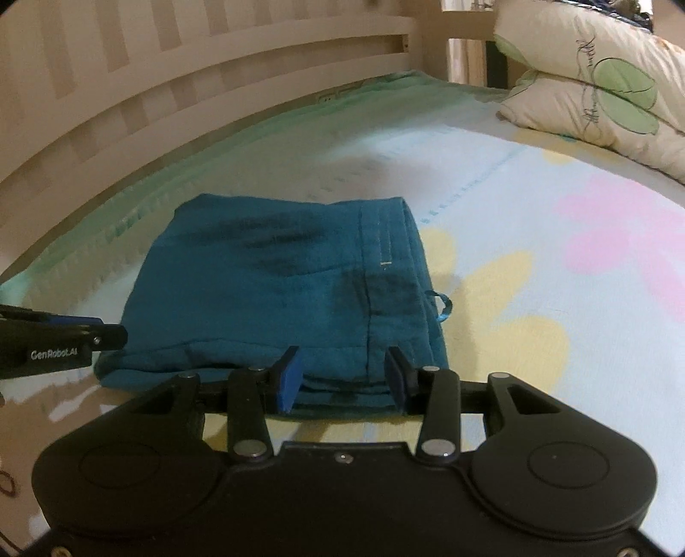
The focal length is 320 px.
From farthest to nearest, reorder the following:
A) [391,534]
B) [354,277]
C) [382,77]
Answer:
[382,77]
[354,277]
[391,534]

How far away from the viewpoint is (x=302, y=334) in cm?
20.6

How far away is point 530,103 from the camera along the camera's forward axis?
0.47 meters

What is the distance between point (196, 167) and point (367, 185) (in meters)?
0.36

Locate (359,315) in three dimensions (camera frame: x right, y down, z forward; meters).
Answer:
(0.009, 0.017, 0.209)

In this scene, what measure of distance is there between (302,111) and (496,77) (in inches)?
35.52

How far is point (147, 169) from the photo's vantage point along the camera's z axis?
1.834ft

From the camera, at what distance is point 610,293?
216 mm

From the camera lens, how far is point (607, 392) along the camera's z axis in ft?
0.52

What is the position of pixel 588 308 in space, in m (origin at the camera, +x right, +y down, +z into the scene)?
(0.201, 0.016, 0.210)

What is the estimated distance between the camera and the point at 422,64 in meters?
0.96

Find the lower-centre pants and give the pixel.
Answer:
[283,295]

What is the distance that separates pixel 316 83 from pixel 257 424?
0.90m

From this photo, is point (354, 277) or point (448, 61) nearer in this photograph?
point (354, 277)

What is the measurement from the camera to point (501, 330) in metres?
0.21

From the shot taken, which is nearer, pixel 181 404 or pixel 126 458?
pixel 126 458

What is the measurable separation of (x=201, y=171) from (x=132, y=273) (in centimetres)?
27.3

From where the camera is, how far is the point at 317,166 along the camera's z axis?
45.4 centimetres
